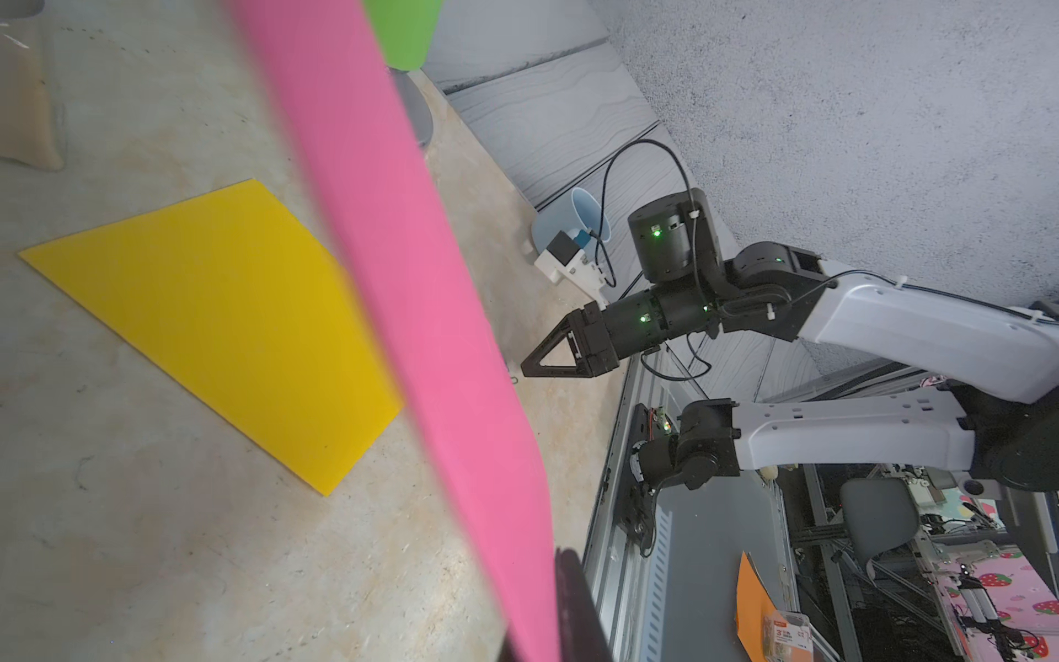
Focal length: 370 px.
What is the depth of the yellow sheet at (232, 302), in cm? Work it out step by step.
True span ~ 14.6 cm
Edges: (173, 377), (297, 221)
Span in pixels = sqrt((297 - 173)**2 + (377 - 221)**2) = 199 px
Distance from the camera = focal length * true span / span in pixels = 370 * 14.6 / 199 = 27.1 cm
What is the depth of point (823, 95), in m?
0.482
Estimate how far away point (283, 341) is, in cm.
27.5
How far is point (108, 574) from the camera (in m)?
0.183
